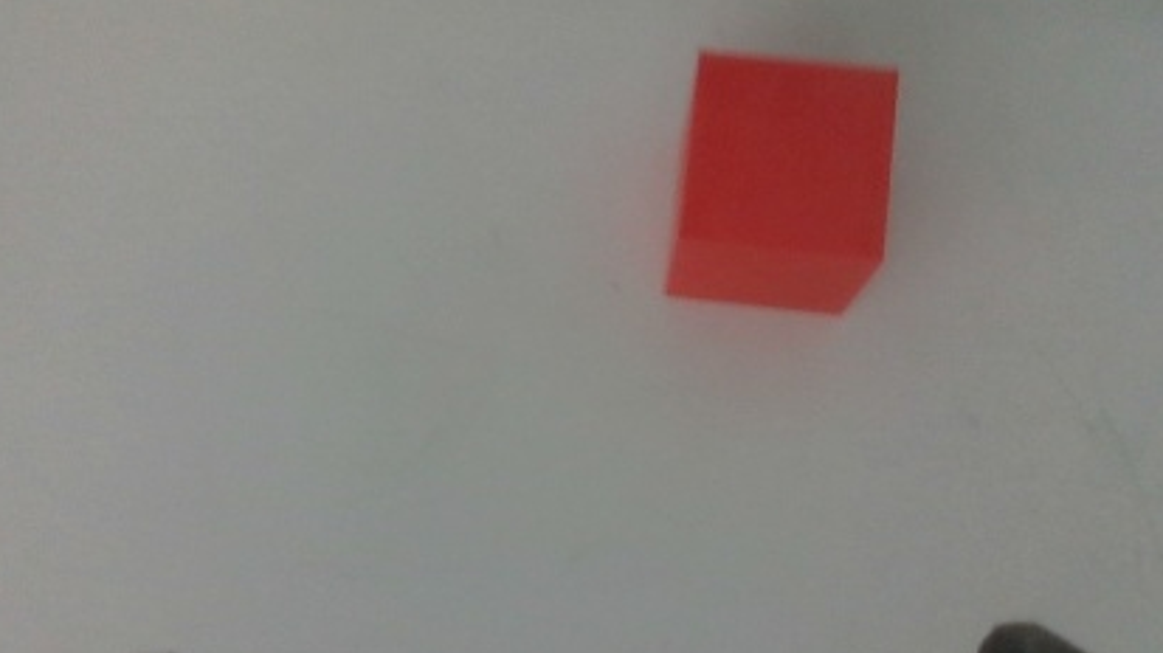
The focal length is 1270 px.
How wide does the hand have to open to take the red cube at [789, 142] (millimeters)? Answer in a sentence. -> To grasp the red cube at [789, 142], the gripper must open about 49 mm.
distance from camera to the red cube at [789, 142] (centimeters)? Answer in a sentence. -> The distance between the lens and the red cube at [789, 142] is 31.1 cm.
